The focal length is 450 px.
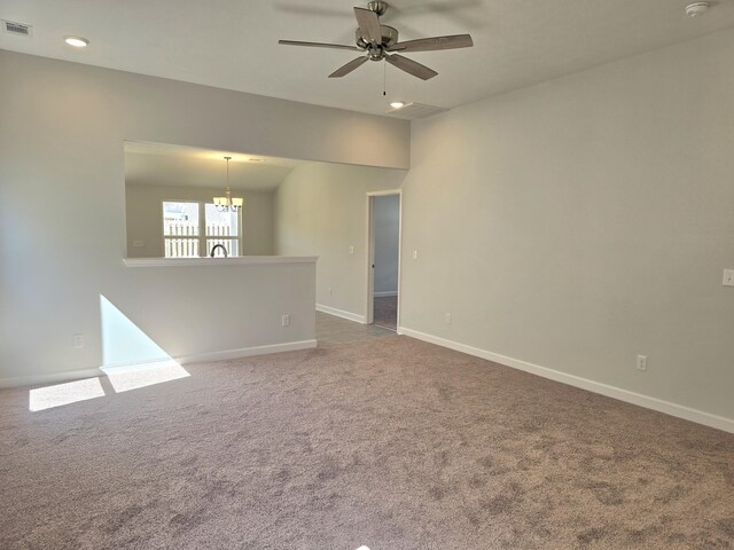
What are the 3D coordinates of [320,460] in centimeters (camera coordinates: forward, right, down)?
(274, -28, 112)

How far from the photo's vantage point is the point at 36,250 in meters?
3.90

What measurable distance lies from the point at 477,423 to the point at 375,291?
6.79 m

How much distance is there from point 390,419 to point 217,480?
1.31 meters

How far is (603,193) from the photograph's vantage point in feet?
12.8

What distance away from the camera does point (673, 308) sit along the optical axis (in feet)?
11.5

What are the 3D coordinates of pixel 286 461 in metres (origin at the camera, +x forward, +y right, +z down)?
(2.72, -0.49, 1.12)

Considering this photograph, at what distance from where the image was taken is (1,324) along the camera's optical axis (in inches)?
151

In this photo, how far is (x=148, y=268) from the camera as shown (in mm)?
4430

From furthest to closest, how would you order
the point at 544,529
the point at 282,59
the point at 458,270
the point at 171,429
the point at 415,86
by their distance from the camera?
the point at 458,270
the point at 415,86
the point at 282,59
the point at 171,429
the point at 544,529

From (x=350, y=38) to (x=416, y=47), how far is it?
92cm

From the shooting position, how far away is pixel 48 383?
3.99m

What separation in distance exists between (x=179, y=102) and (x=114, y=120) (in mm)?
613

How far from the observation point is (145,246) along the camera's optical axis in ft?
27.7

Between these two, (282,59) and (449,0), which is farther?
(282,59)

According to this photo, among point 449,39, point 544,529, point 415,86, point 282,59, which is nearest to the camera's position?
point 544,529

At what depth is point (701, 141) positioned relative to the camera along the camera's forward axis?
3307mm

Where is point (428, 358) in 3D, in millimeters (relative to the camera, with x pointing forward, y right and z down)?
(5059, 687, 931)

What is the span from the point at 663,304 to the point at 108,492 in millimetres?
3985

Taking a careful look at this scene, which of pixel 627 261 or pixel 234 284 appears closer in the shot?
pixel 627 261

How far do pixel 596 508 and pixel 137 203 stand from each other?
8457 millimetres

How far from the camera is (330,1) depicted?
283cm

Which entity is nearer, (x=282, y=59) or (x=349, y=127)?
(x=282, y=59)
